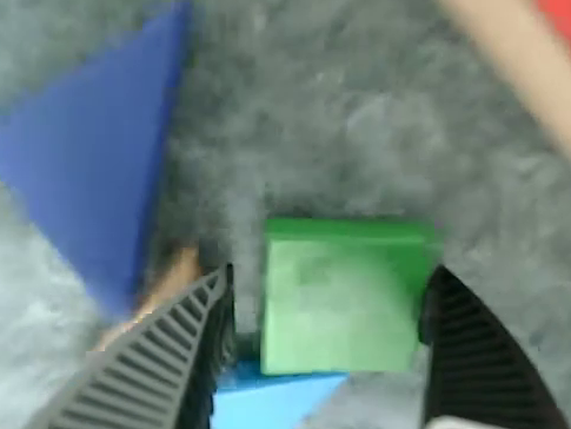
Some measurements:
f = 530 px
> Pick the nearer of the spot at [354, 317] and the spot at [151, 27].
the spot at [151, 27]
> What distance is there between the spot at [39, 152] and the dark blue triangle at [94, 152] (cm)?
1 centimeter
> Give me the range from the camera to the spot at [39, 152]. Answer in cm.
10 centimeters
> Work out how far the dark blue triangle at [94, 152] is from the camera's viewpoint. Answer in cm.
10 centimeters
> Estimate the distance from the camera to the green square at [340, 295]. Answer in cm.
12 centimeters
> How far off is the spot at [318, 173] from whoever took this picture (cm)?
12 centimeters
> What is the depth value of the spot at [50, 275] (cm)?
12 centimeters
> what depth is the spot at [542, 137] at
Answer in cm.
11 centimeters
